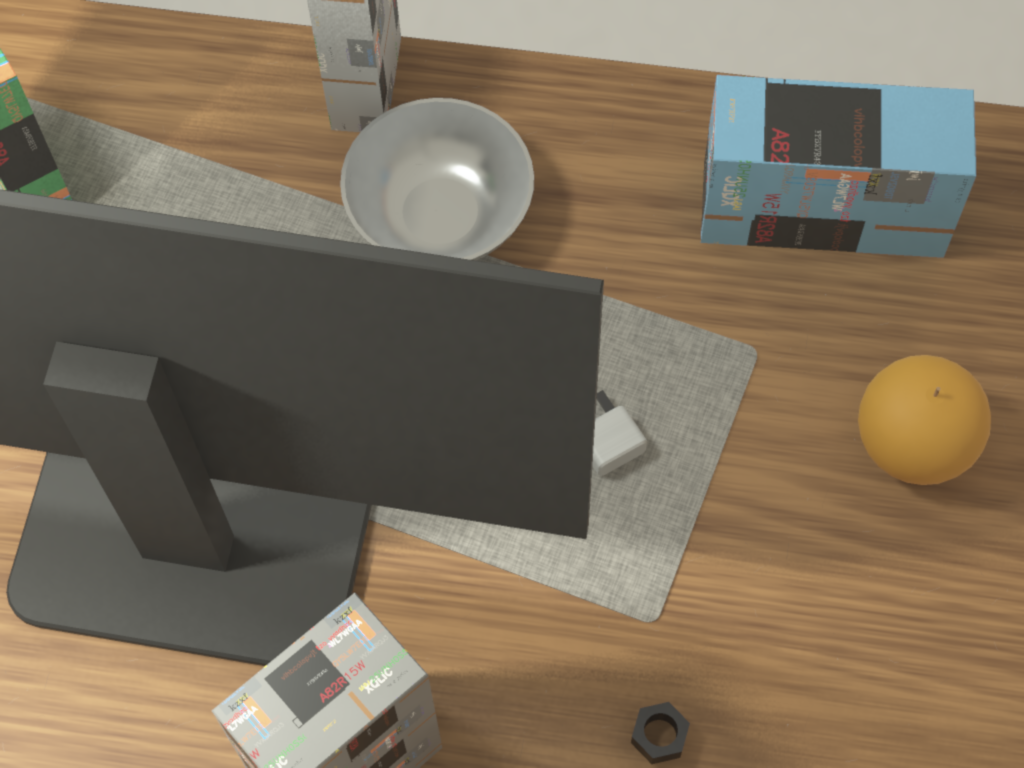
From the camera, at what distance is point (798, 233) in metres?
1.316

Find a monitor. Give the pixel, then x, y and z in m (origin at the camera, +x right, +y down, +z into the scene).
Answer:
[271,405], at (-0.130, 0.012, 1.033)

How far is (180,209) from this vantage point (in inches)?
53.37

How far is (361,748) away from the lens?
1.057m

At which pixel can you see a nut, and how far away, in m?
[663,715], 1.188 m

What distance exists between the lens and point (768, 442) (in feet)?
4.187

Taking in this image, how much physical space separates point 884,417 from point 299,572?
0.386 metres

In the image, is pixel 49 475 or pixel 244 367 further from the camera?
pixel 49 475

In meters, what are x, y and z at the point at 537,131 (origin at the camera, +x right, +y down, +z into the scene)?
(0.018, -0.182, 1.380)

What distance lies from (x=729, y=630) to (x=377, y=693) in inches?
11.06

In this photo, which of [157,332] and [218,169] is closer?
[157,332]

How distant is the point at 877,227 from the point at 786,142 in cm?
10.4

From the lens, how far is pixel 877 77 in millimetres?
2173

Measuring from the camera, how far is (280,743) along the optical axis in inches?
40.46

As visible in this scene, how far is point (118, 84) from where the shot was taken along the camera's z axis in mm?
1402

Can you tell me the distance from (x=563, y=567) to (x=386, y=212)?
288mm

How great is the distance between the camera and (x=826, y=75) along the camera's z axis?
7.135ft

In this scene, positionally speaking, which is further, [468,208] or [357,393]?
[468,208]

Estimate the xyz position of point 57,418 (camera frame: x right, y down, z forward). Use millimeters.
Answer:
(-263, 20, 1108)
